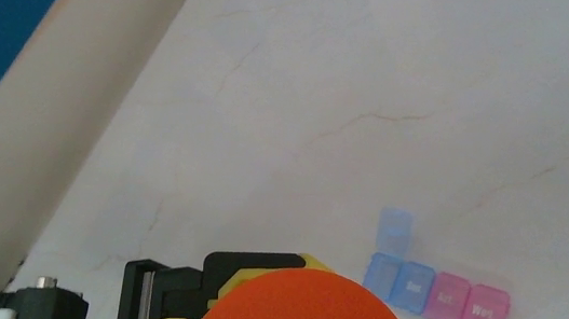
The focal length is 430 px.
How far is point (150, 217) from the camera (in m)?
0.54
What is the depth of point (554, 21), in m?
0.41
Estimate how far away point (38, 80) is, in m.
0.63
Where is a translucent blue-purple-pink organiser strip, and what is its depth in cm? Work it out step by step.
Position in the image: (437, 297)
Edge pixels: (378, 249), (509, 302)
Apparent span = sqrt((509 - 378)^2 + (302 - 249)^2) = 141 px
True span: about 11.2 cm
Depth = focal length * true span / apparent span = 430 * 11.2 / 141 = 34.2 cm
